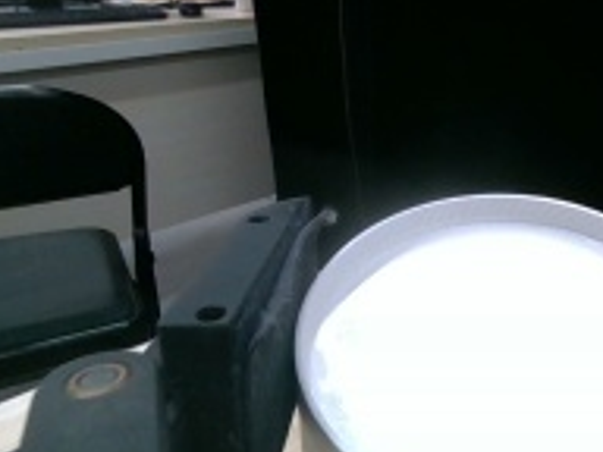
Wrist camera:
What is the distance between point column 246, row 14 and the top cup at column 513, row 362, measured point to point?
Somewhere around 69.1 inches.
What is the distance between point column 579, row 262 and point column 425, row 441, measured point to point?
Somewhere around 1.4 inches.
What is the distance between point column 139, row 108 and point column 384, row 312, measured point to point?
Somewhere around 62.6 inches.
What is the distance between point column 277, row 224 and point column 70, row 4, measured point to point?
Somewhere around 72.1 inches.
